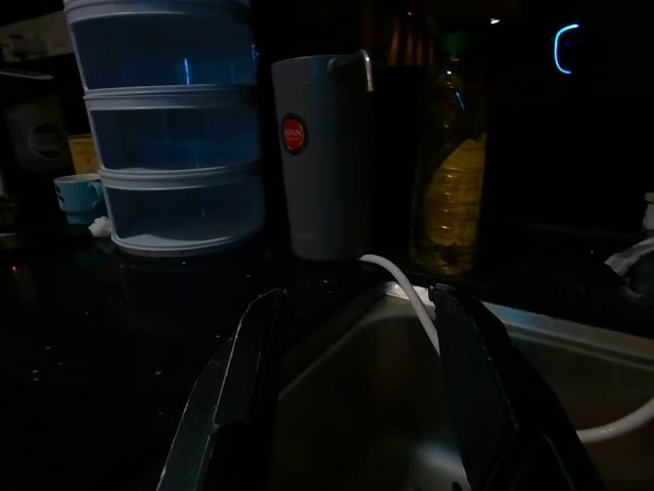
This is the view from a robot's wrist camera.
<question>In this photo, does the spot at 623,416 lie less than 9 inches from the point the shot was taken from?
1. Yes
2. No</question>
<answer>2. No</answer>
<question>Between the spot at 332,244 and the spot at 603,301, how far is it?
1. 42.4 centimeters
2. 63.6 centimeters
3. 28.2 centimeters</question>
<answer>3. 28.2 centimeters</answer>
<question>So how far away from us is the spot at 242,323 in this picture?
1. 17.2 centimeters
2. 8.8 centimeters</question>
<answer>2. 8.8 centimeters</answer>
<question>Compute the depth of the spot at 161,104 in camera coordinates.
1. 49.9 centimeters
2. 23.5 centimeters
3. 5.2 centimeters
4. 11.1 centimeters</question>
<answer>1. 49.9 centimeters</answer>
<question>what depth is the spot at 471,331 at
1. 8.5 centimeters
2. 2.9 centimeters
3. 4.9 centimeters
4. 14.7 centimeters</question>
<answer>1. 8.5 centimeters</answer>
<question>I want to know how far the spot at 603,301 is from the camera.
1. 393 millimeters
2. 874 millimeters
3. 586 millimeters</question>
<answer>1. 393 millimeters</answer>
